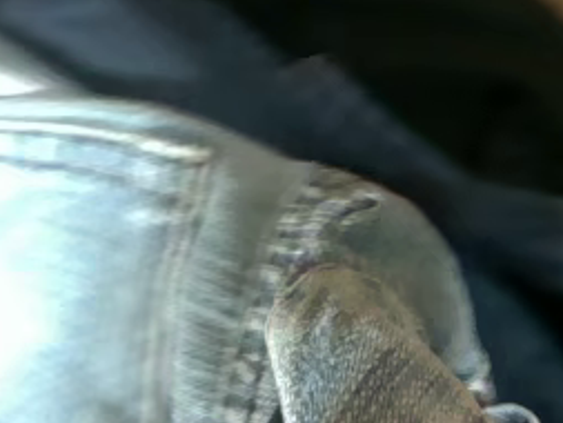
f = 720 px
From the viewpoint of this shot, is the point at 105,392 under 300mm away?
yes
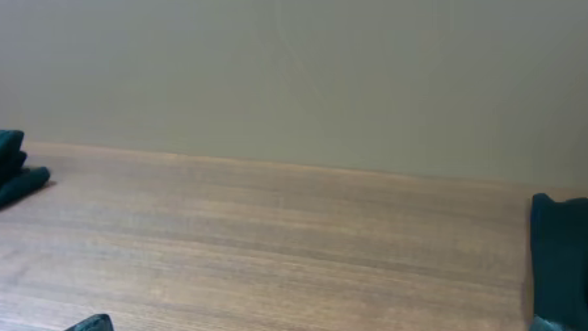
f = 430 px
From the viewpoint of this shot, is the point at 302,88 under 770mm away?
yes
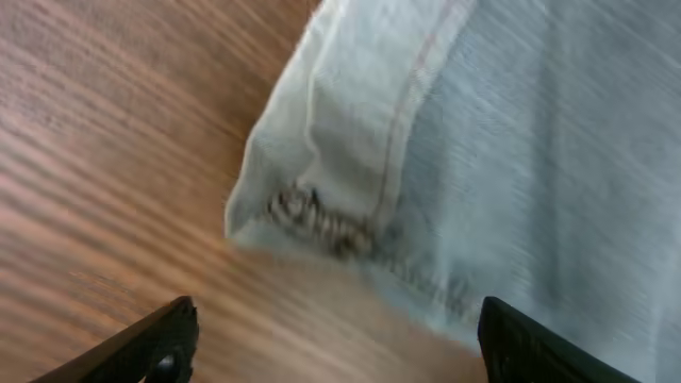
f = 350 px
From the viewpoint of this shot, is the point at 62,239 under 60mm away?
no
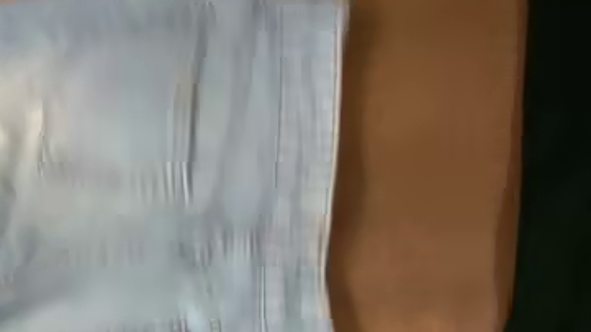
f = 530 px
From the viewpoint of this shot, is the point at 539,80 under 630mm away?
yes
